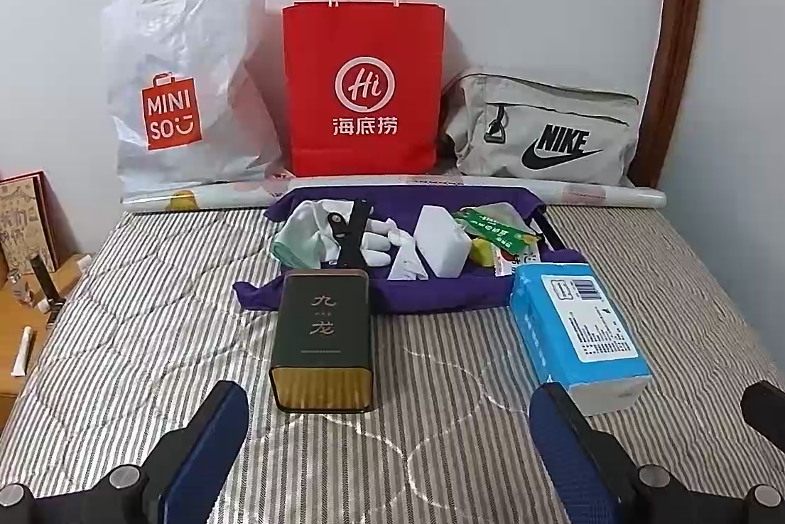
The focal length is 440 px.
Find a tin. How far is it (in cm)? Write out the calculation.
Pixel: (324, 340)
Endpoints: (274, 340), (371, 340)
Apparent size = 371 - 274 = 97 px
Real size ~ 7.7 cm
Distance = focal length * real size / apparent size = 440 * 7.7 / 97 = 34.9 cm
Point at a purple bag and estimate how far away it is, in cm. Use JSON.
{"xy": [440, 291], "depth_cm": 44.0}
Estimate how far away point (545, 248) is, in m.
0.536
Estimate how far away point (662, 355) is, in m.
0.414
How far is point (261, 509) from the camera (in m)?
0.283
